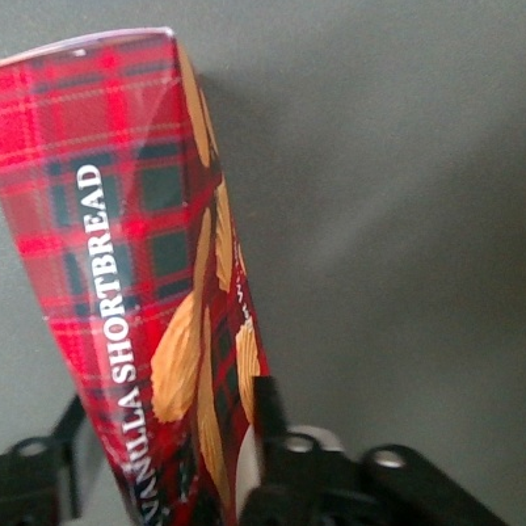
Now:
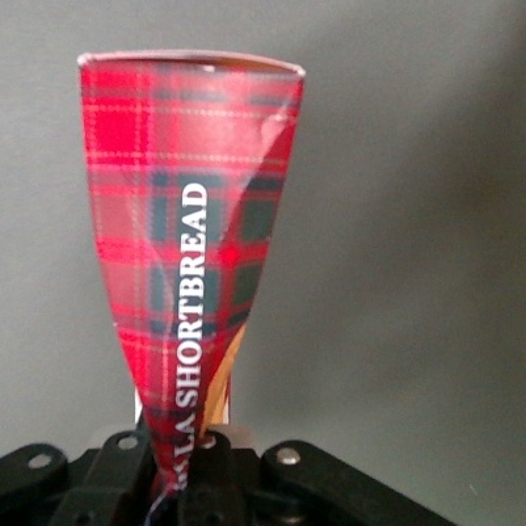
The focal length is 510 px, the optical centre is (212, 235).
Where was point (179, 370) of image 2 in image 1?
moved
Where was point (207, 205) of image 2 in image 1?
moved
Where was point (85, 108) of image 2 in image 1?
moved
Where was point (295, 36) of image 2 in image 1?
out of view
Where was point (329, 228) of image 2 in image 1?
[368, 261]
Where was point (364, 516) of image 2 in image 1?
on the gripper
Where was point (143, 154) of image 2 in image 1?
moved
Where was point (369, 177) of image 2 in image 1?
[423, 187]
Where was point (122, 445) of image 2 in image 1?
on the gripper
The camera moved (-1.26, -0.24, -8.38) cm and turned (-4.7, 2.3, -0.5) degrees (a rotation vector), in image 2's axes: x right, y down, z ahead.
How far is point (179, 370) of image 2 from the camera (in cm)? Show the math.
In image 1: it moved, so can't triangulate
Depth by eye ~ 9.9 cm
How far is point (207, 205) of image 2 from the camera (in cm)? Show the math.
In image 1: it moved, so can't triangulate
Depth by eye ~ 9.1 cm
